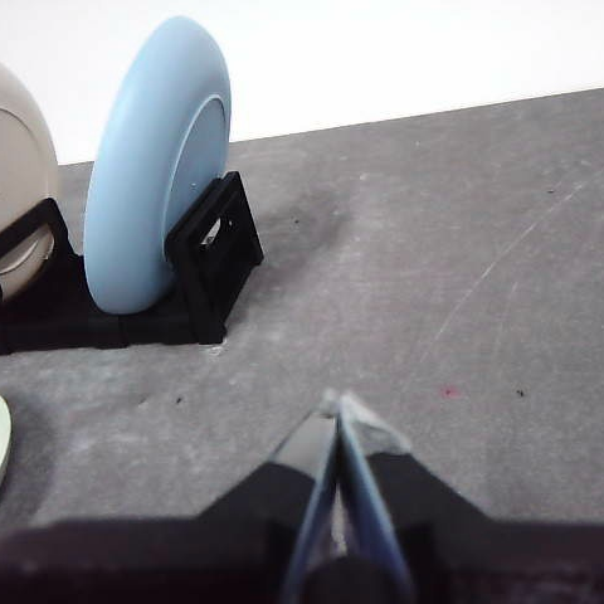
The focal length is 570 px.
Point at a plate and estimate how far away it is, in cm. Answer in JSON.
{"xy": [166, 137], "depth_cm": 30.2}
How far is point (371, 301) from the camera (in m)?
0.39
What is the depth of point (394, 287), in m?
0.40
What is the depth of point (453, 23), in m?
0.68
